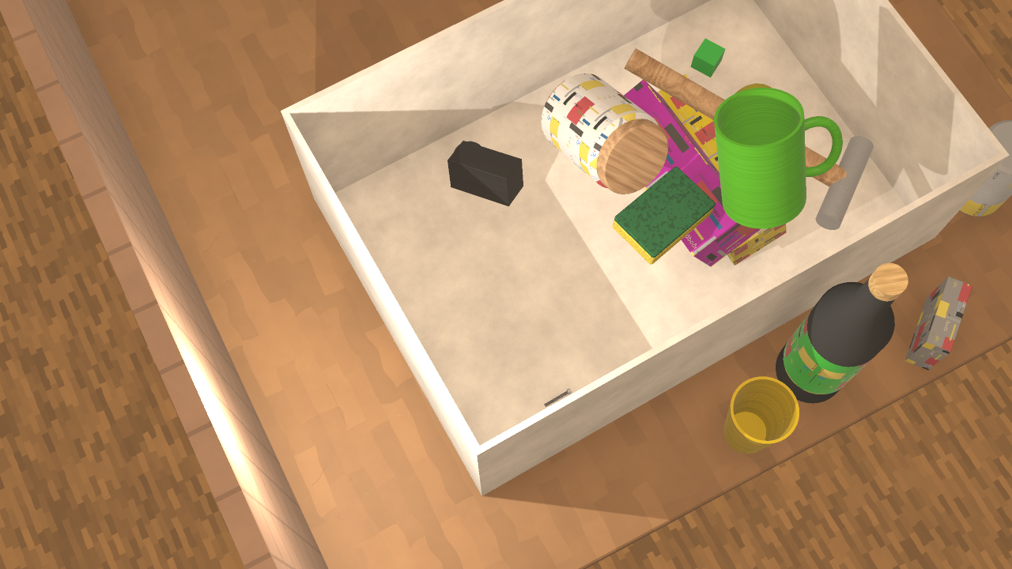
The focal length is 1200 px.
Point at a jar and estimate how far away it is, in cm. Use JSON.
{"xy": [604, 133], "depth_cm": 118.4}
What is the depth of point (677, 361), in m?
1.205
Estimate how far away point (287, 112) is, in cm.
119.9
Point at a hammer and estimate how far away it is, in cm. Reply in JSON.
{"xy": [708, 105], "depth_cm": 128.1}
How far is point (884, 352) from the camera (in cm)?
134.3
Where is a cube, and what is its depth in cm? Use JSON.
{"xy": [708, 58], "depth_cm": 143.3}
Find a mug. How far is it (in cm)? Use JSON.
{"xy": [768, 169], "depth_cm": 113.3}
